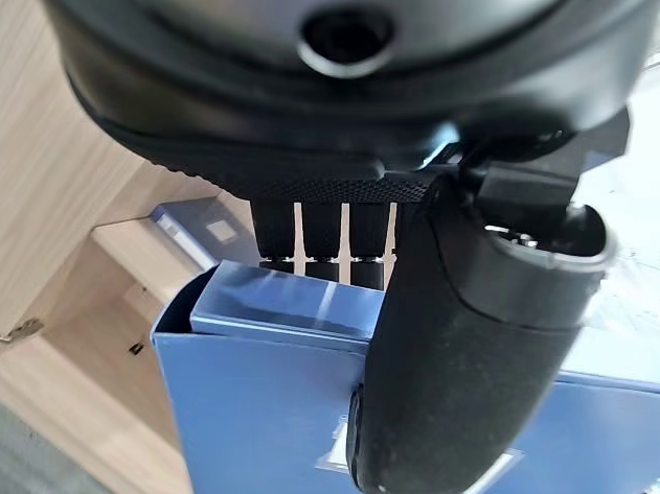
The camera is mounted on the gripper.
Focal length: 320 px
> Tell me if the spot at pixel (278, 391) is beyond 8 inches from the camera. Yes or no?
no
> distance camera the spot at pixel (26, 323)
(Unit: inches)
about 22.5 inches
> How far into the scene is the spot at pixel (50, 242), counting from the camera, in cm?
about 45.2 centimetres
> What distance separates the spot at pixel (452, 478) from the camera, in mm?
about 76 millimetres
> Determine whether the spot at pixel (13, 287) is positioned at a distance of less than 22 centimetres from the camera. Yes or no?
no
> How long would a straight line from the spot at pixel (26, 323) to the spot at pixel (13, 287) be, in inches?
about 5.7 inches
